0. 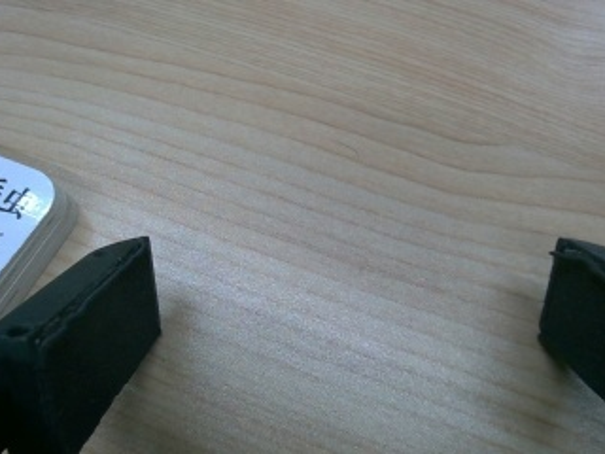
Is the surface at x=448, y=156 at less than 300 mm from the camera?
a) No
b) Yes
b)
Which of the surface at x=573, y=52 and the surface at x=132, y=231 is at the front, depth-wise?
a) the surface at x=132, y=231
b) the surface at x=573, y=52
a)
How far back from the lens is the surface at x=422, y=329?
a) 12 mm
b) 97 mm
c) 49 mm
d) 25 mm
b)
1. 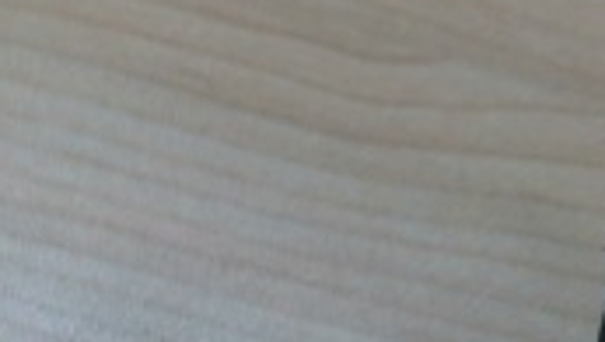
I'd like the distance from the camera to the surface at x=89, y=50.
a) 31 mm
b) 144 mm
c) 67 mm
b)
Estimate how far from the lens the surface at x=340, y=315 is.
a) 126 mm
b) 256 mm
a)
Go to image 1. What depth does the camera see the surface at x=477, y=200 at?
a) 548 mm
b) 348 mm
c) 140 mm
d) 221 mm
c)
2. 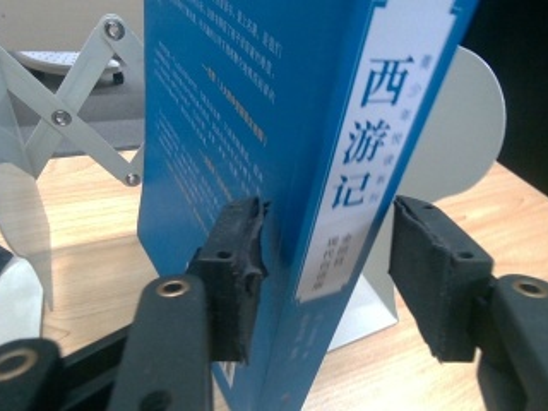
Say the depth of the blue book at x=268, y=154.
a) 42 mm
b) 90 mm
b)
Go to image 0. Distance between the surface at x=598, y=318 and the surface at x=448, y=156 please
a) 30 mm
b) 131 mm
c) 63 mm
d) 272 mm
c)
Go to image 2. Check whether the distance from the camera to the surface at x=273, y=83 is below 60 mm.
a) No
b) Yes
a)
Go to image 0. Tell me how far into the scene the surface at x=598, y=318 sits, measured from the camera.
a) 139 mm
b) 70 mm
b)
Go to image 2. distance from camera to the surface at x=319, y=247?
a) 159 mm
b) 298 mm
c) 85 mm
c)
